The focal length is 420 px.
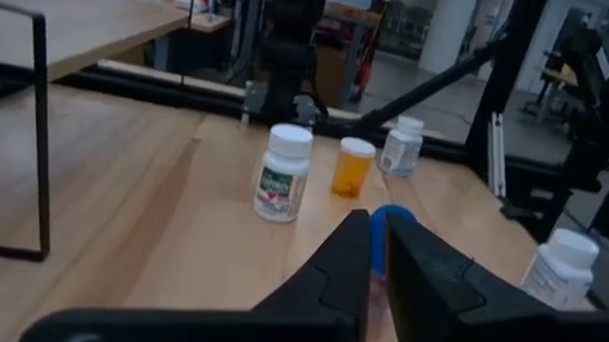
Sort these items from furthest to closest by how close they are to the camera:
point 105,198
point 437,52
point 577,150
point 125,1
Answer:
point 437,52 > point 577,150 > point 125,1 > point 105,198

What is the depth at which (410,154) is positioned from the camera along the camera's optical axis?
632 mm

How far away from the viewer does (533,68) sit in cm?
445.4

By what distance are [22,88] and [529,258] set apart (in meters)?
0.715

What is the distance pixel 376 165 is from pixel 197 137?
27.3 cm

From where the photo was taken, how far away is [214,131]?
0.642 meters

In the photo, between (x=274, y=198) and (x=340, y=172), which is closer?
(x=274, y=198)

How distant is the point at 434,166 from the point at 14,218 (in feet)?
1.920

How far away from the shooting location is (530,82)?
14.783 feet

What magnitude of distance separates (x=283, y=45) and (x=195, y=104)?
0.178 meters

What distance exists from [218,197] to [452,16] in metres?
4.791

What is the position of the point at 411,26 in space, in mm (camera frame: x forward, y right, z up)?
(4677, 1231, 1661)

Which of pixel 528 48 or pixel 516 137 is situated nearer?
pixel 528 48

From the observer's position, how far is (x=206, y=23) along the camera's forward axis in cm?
213.2

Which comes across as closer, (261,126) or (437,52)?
(261,126)

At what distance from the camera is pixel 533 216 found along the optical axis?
58.5cm

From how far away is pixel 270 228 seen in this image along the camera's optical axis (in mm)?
436

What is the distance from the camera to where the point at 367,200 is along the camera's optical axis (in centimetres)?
54.1

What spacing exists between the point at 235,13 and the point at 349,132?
216.0 cm

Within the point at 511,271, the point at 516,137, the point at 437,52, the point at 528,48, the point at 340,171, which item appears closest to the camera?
the point at 511,271

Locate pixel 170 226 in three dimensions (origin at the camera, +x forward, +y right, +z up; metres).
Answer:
(0.405, -0.124, -0.051)

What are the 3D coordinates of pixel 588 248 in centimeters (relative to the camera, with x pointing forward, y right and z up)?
(35.8, 25.8, -7.0)

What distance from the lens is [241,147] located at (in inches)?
24.14
